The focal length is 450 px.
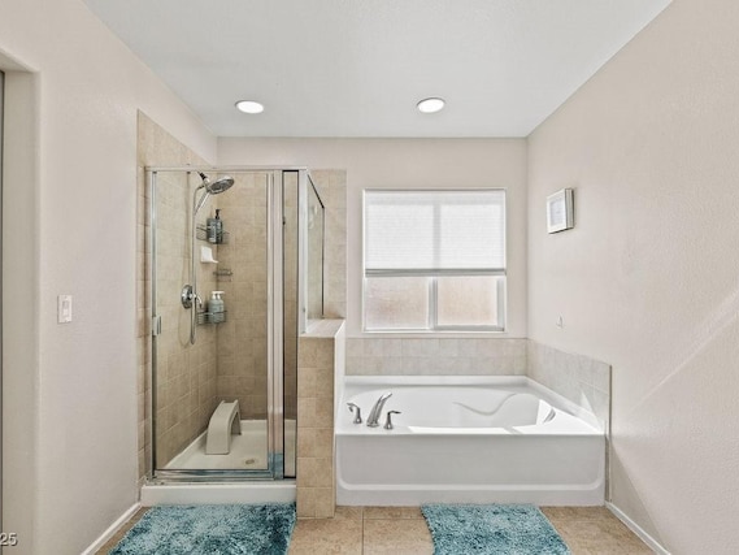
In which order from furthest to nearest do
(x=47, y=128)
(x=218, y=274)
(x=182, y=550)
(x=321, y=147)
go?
(x=321, y=147)
(x=218, y=274)
(x=182, y=550)
(x=47, y=128)

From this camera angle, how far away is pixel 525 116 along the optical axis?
3.13 metres

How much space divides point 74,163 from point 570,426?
273 centimetres

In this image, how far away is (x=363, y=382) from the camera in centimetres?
352

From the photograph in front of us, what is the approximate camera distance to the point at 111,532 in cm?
209

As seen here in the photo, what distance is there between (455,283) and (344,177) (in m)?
1.21

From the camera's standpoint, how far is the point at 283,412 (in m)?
2.38

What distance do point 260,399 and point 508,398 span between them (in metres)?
1.81

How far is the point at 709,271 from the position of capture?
1.72 m

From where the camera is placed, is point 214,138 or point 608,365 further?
point 214,138

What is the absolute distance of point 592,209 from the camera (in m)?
2.58

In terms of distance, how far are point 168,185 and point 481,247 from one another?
232 centimetres

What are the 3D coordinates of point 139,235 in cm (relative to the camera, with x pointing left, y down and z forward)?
(120, -22, 235)

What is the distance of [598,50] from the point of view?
2.27 meters

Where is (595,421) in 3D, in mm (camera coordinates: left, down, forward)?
(-1249, 798, 2547)

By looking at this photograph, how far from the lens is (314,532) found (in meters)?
2.18

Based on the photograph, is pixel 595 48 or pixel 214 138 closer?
pixel 595 48

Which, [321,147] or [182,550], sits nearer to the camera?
[182,550]

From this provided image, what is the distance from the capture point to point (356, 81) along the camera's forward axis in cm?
257

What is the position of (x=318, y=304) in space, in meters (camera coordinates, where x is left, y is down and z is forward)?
(0.35, 0.19, 3.12)

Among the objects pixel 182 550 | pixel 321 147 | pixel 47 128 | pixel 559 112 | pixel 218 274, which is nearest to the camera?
pixel 47 128

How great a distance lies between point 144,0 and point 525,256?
2.94 metres

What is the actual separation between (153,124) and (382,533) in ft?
7.98
